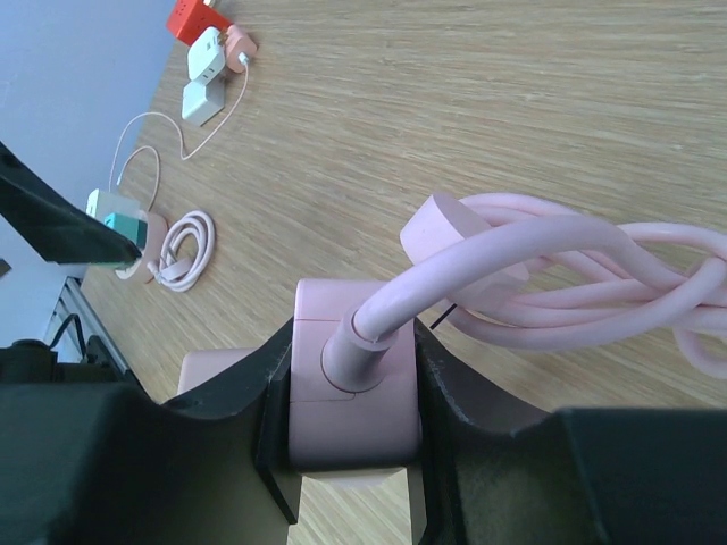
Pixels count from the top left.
Find out if the surface at [679, 170] is farther than 600 mm from the camera No
Compute the depth of the surface at [250, 169] in camera coordinates. Roughly 514 mm
camera to the surface at [386, 378] distance pls Roughly 91 mm
Seen from the camera, which is farther off, the surface at [280, 36] or the surface at [261, 359]? The surface at [280, 36]
